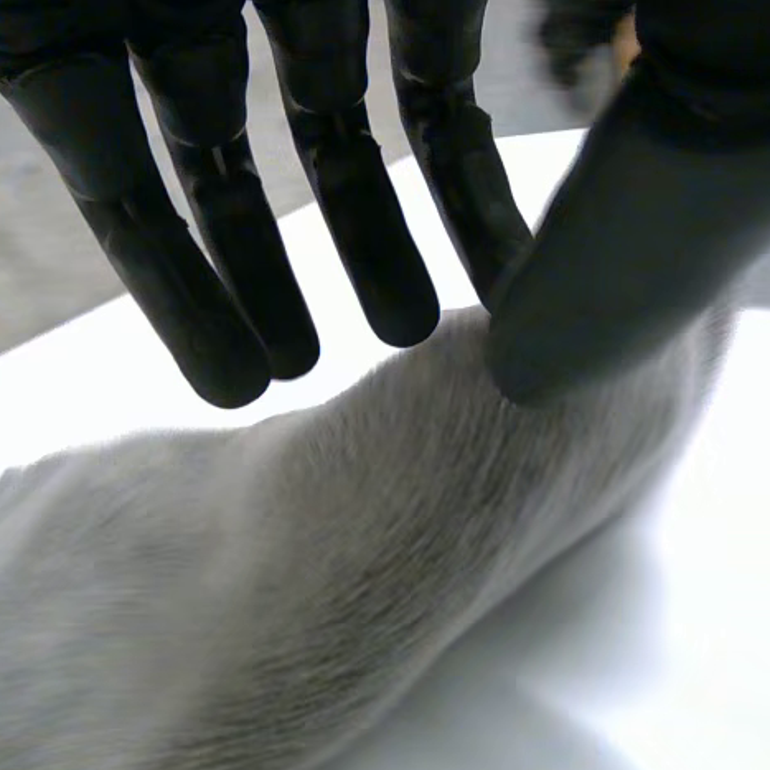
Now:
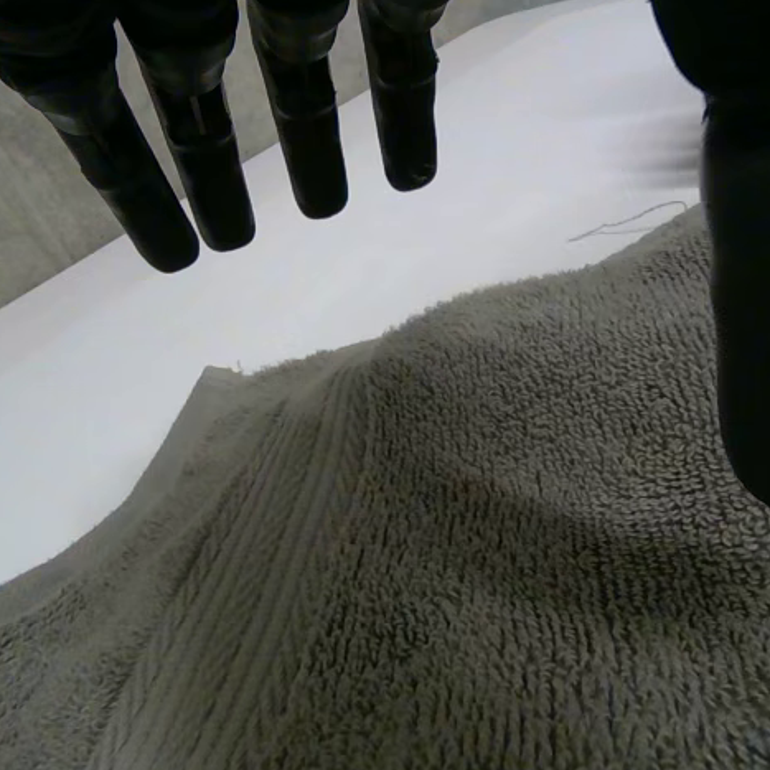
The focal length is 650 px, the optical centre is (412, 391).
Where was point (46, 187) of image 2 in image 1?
[5, 282]
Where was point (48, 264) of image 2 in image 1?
[0, 343]
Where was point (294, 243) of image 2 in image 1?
[162, 358]
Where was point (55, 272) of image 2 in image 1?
[5, 350]
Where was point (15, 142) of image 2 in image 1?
out of view
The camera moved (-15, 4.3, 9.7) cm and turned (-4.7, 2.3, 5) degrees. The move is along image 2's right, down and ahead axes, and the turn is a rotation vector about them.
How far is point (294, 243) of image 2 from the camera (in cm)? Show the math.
Same point in image 1: (162, 358)
Lens distortion: small
Without the rotation = (162, 358) rotated by (4.7, -2.3, -5) degrees = (126, 327)
Parallax in x = 126 - 294 = -168 px
Pixels from centre = 126 - 412 = -286 px
Depth = (focal length · move right - pixels from centre · move ahead) / parallax = (650 · (-15) - (-286) · 9.7) / (-168) = (-9750 - (-2774.2)) / (-168) = -6975.8 / (-168) = 41.5 cm
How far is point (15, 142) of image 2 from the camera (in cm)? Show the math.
Same point in image 1: out of view, so can't triangulate
Estimated depth ≈ 51.4 cm
